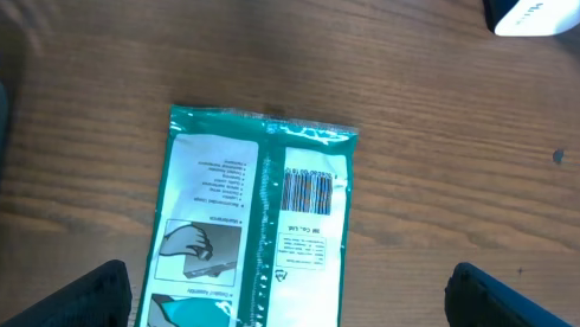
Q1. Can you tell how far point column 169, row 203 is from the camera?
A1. 25.9 centimeters

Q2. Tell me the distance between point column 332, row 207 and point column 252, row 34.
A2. 15.1 centimeters

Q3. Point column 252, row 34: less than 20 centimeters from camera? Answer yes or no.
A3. no

